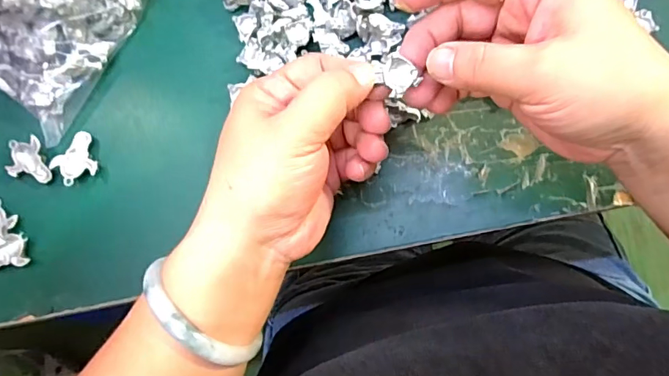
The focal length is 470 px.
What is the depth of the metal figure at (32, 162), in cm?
31.1
